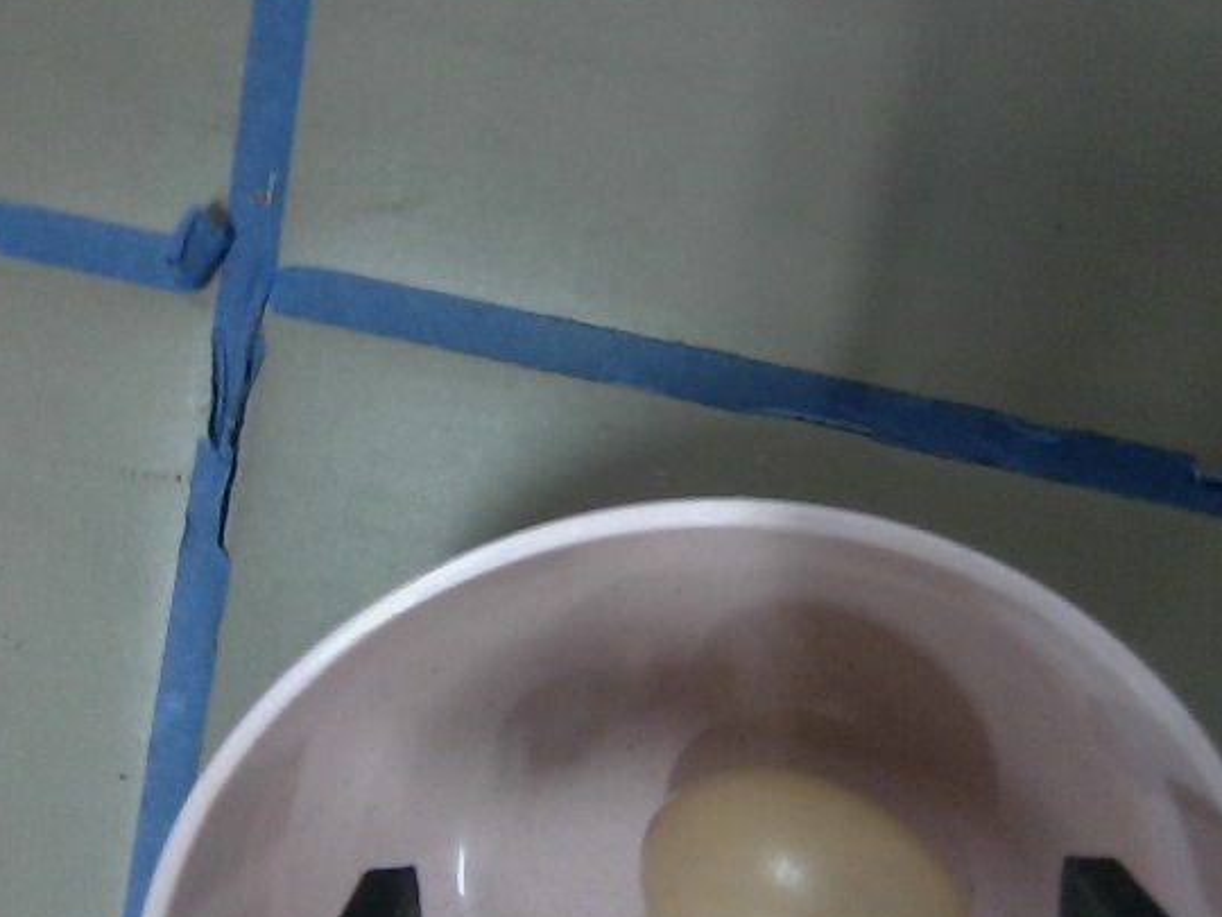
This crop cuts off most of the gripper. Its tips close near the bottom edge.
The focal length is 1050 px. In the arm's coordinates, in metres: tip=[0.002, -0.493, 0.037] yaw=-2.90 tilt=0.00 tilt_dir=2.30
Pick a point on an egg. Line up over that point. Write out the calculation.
Egg: at (806, 906)
Going straight down, the gripper lands at: (727, 859)
Error right in the picture ~ 0.012 m
Error up in the picture ~ -0.006 m
Picture right, in the arm's axes = (cos(yaw), sin(yaw)) = (cos(-2.90), sin(-2.90)) = (-0.971, -0.239)
Picture up, in the arm's axes = (-sin(yaw), cos(yaw)) = (0.239, -0.971)
Move = error right * picture right + error up * picture up = 0.012 * (-0.971, -0.239) + (-0.006) * (0.239, -0.971) = (-0.013, 0.003) m
Target = tip + move = (0.002, -0.493) + (-0.013, 0.003) = (-0.011, -0.490) m
Length of the move = sqrt((-0.013)**2 + 0.003**2) = 0.013 m
Lined up already (within 0.02 m)? 0.013 < 0.02, so yes
